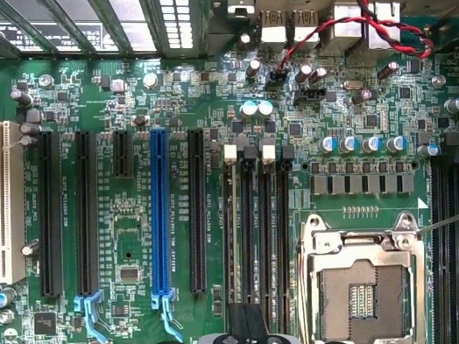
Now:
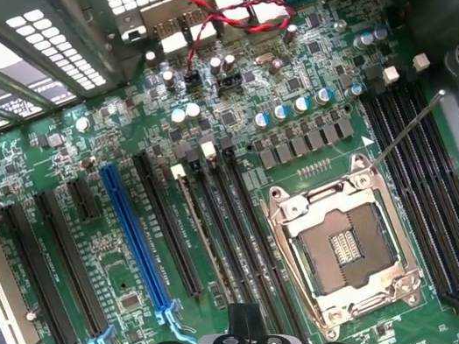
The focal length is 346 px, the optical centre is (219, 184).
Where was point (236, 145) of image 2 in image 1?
[294, 159]
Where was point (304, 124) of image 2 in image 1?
[367, 164]
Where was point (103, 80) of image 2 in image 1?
[190, 45]
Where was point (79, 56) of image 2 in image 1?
[187, 9]
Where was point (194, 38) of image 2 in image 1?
[299, 38]
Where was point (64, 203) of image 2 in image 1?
[101, 151]
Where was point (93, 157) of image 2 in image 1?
[147, 117]
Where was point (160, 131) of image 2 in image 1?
[224, 117]
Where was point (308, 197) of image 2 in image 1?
[345, 237]
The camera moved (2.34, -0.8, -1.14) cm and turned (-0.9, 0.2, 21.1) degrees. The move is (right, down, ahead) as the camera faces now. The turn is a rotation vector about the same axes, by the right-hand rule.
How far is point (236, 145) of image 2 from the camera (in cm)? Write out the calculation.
Match in image 1: (294, 159)
Lens distortion: small
With the camera's turn undone = (294, 159) rotated by (0.9, -0.2, -21.1) degrees = (278, 129)
Disparity in x = 278 - 236 = 42 px
Pixels from centre = 278 - 219 = 59 px
Depth = (focal length * move right - pixels from centre * move ahead) / disparity = (346 * 2.34 - 59 * (-1.14)) / 42 = (809.64 - (-67.26)) / 42 = 876.9 / 42 = 20.9 cm
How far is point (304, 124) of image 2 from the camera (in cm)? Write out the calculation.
Match in image 1: (367, 164)
Lens distortion: small
With the camera's turn undone = (367, 164) rotated by (0.9, -0.2, -21.1) degrees = (348, 107)
Disparity in x = 348 - 304 = 44 px
Pixels from centre = 348 - 219 = 129 px
Depth = (focal length * move right - pixels from centre * move ahead) / disparity = (346 * 2.34 - 129 * (-1.14)) / 44 = (809.64 - (-147.06)) / 44 = 956.7 / 44 = 21.7 cm
